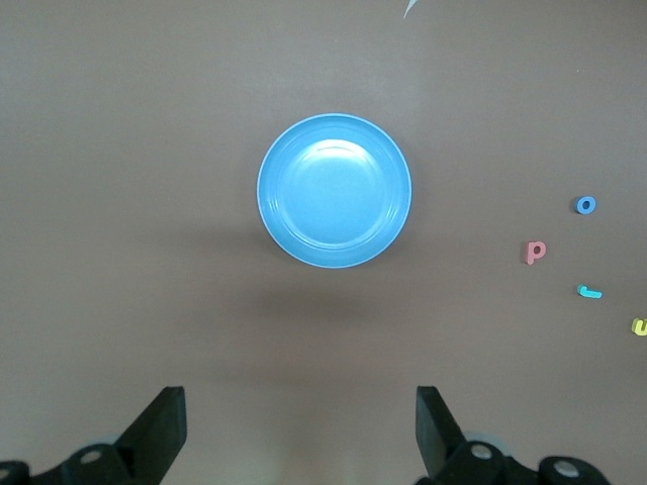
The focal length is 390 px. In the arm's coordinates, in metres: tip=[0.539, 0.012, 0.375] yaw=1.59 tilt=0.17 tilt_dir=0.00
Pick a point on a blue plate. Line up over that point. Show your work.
Blue plate: pixel (334, 191)
Spot straight below the gripper: (319, 222)
Error right in the picture ≈ 0.021 m
Error up in the picture ≈ 0.040 m
Picture right, in the arm's axes = (cos(yaw), sin(yaw)) = (cos(1.59), sin(1.59)) = (-0.019, 1.000)
Picture up, in the arm's axes = (-sin(yaw), cos(yaw)) = (-1.000, -0.019)
Move = error right × picture right + error up × picture up = 0.021 × (-0.019, 1.000) + 0.040 × (-1.000, -0.019) = (-0.040, 0.020) m
Target = tip + move = (0.539, 0.012) + (-0.040, 0.020) = (0.499, 0.032) m
Length of the move = √((-0.040)² + 0.020²) = 0.045 m
Lined up to begin with (within 0.02 m)? 0.045 ≥ 0.02, so no
